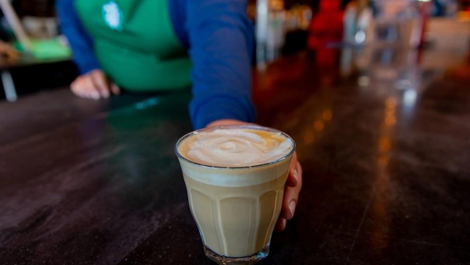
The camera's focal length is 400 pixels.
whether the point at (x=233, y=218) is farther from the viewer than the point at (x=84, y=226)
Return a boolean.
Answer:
false
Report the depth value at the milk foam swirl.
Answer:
28.2cm
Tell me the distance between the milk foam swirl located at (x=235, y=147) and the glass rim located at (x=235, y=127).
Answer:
4.3cm
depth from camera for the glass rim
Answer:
32.3cm
